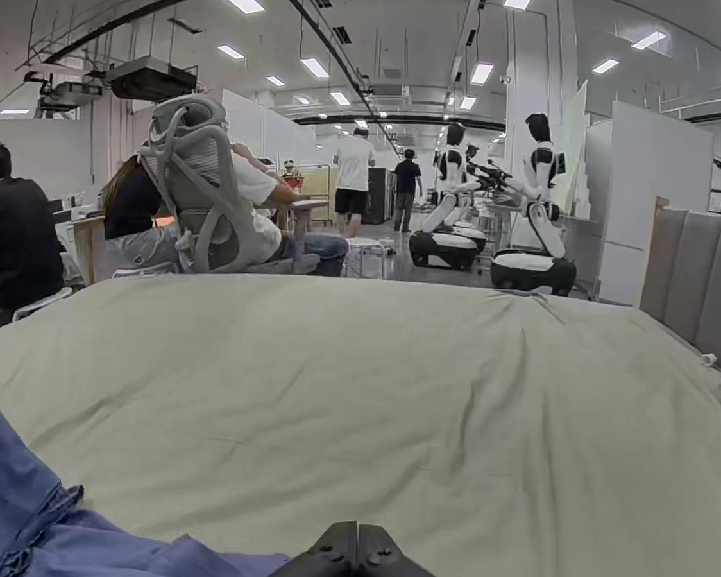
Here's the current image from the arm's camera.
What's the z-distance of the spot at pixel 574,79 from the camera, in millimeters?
4607
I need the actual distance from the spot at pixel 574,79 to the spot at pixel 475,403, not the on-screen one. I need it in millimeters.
6309
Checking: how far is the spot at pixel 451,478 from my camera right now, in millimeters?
316
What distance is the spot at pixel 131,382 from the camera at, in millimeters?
484
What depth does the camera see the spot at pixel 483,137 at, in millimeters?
6898
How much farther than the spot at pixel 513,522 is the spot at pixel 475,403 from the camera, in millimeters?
195
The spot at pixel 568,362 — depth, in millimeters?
582
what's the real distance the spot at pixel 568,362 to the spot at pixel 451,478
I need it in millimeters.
394
